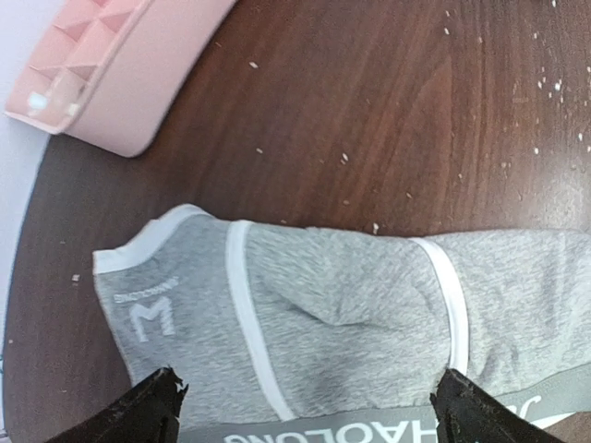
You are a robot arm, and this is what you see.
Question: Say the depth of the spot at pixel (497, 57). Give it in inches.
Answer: Looks like 6.6in.

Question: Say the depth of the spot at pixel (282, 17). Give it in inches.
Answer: Looks like 8.8in.

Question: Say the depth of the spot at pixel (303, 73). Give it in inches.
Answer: Looks like 8.1in.

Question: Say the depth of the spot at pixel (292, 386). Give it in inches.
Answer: Looks like 6.2in.

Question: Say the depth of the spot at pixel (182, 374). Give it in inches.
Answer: Looks like 7.1in.

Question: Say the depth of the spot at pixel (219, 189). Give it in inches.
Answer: Looks like 8.2in.

